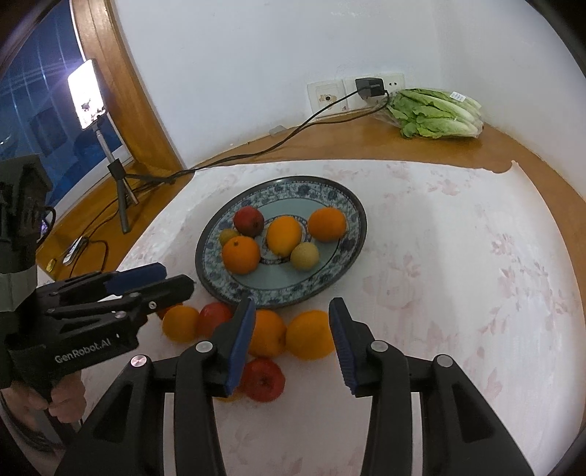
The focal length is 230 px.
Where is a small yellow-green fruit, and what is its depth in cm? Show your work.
Location: (306, 253)
Opposite edges: (294, 267), (315, 246)
Size in pixels = √((315 - 294)² + (267 - 246)²) = 30 px
Physical size ≈ 2.5 cm
Distance = focal length × physical size / size in pixels = 230 × 2.5 / 30 = 19.2 cm
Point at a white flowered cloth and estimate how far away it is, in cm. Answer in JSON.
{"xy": [462, 268], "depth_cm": 15.6}
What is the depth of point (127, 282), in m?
0.146
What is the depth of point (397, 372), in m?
0.061
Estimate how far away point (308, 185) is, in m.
0.263
